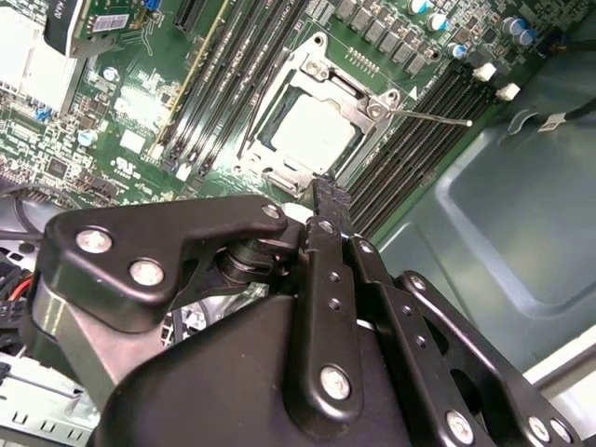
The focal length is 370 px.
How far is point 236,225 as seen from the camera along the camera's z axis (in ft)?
0.334

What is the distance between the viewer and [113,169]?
0.248m

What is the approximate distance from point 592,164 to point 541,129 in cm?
3.8

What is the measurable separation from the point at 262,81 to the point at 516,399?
196 mm

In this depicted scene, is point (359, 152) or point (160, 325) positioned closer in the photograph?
point (160, 325)

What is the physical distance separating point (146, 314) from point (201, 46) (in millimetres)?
185

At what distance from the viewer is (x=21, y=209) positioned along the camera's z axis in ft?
0.854

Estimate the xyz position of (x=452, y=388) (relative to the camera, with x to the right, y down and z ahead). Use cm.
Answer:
(3.3, 3.5, 7.7)

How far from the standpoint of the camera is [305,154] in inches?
9.29

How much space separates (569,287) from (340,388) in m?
0.131

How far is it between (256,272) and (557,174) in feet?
0.522

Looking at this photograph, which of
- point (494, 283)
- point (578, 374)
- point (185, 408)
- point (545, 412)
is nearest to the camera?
point (185, 408)

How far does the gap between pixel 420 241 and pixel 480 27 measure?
13.1 centimetres

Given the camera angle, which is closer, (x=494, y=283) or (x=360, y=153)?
(x=494, y=283)

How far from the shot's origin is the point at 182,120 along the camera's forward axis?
22.8cm

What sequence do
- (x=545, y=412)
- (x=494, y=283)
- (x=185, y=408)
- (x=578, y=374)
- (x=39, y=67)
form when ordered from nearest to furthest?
(x=185, y=408)
(x=545, y=412)
(x=578, y=374)
(x=494, y=283)
(x=39, y=67)

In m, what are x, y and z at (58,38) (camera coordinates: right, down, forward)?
(-0.096, -0.074, 0.147)

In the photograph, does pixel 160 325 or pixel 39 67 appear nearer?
pixel 160 325

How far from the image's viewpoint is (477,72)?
20.7 cm

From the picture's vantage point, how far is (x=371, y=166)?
24.7 centimetres

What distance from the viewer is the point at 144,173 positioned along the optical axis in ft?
0.819

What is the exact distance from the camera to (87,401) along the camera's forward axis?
0.804ft

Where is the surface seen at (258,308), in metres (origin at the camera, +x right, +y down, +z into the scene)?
(-0.009, 0.020, 0.084)
